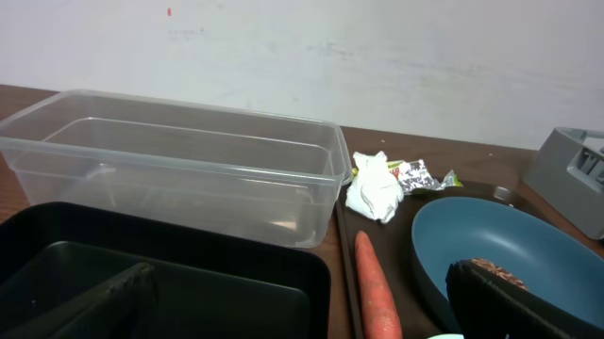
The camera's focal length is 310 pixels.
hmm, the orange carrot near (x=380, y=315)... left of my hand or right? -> I'd say right.
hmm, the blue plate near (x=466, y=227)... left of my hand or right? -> I'd say right.
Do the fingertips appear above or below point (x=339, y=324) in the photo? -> The fingertips appear above point (x=339, y=324) in the photo.
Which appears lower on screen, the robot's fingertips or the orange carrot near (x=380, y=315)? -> In the 2D image, the orange carrot near (x=380, y=315) appears lower than the robot's fingertips.
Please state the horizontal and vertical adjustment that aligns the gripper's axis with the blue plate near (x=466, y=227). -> Move 0.192 m to the right and 0.148 m down.
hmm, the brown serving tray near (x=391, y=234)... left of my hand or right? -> I'd say right.
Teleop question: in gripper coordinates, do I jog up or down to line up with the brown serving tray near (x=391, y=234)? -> Go down.
